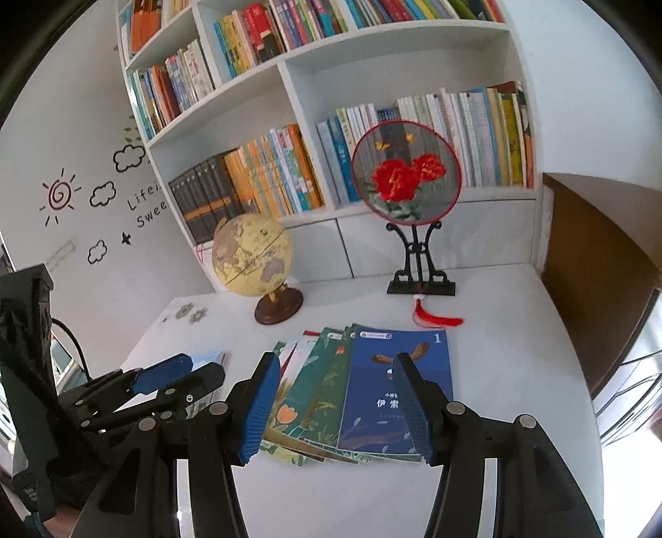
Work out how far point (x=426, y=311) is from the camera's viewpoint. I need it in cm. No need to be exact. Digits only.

50

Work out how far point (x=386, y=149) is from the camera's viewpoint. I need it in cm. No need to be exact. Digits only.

39

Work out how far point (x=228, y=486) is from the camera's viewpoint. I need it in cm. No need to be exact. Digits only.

4

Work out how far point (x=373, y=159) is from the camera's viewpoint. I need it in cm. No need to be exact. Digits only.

42

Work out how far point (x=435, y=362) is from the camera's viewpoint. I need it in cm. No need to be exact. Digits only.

39

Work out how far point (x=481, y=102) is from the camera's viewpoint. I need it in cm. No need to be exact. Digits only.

35

